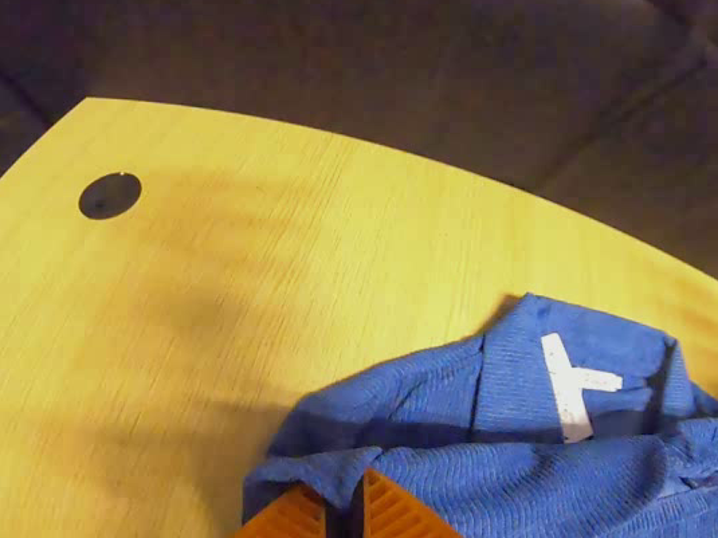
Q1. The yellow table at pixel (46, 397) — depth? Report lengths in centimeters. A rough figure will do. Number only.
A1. 23

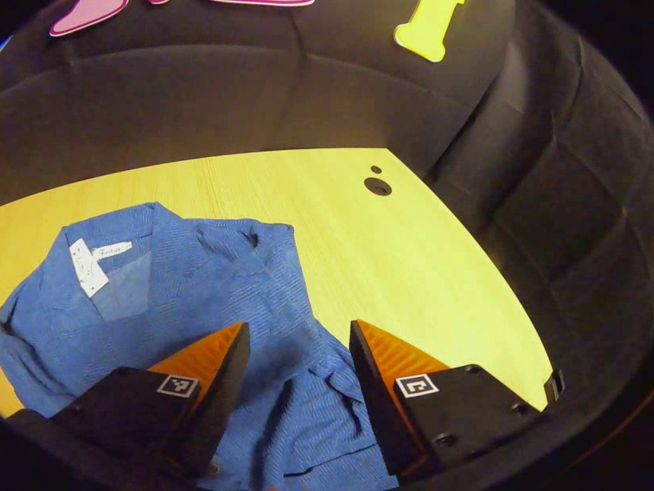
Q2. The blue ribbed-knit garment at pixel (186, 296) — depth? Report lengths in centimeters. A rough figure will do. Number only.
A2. 22

